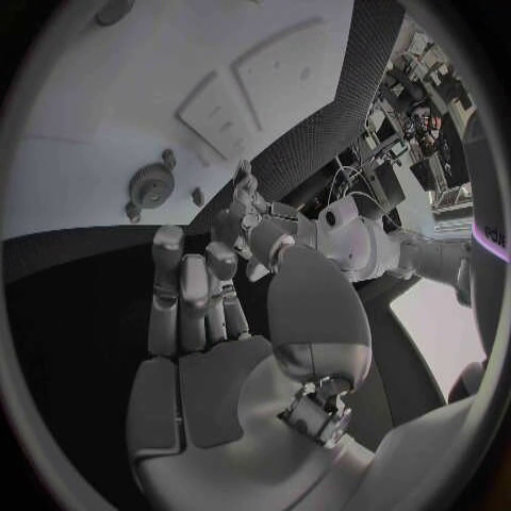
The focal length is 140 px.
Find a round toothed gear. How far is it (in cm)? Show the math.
Location: (153, 183)
Endpoints: (152, 164), (152, 208)
Apparent size = 208 - 164 = 44 px
Real size ~ 4.7 cm
Depth = focal length * real size / apparent size = 140 * 4.7 / 44 = 15.0 cm
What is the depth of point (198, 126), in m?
0.124
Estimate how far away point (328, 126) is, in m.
0.269
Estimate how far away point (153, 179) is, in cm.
13.6
